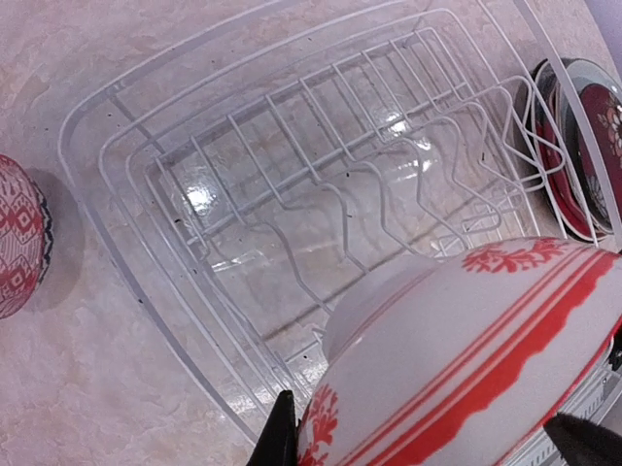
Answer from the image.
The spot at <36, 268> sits 6.7 inches from the camera.
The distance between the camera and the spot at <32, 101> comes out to 8.4 inches.
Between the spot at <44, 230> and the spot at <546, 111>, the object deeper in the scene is the spot at <546, 111>.
